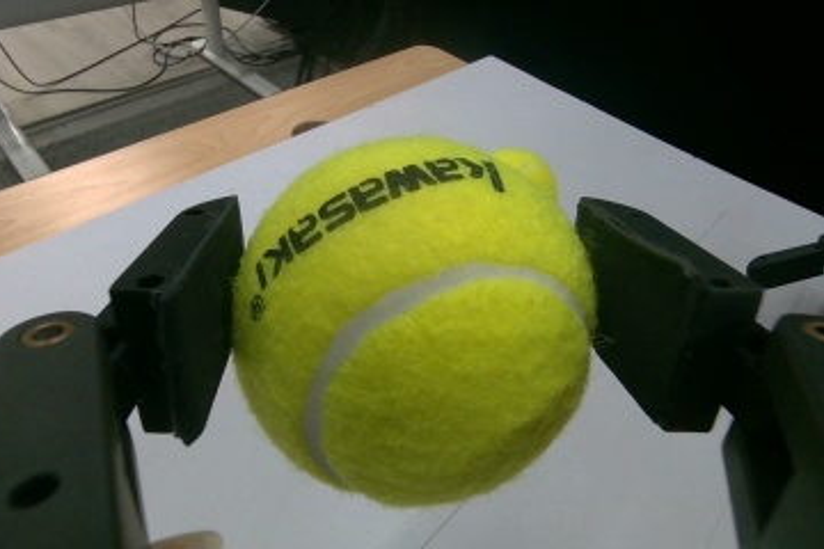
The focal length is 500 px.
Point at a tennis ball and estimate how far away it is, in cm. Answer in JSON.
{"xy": [413, 291], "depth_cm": 5.9}
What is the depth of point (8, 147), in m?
1.433
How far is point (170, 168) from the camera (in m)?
0.433
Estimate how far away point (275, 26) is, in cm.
219.8
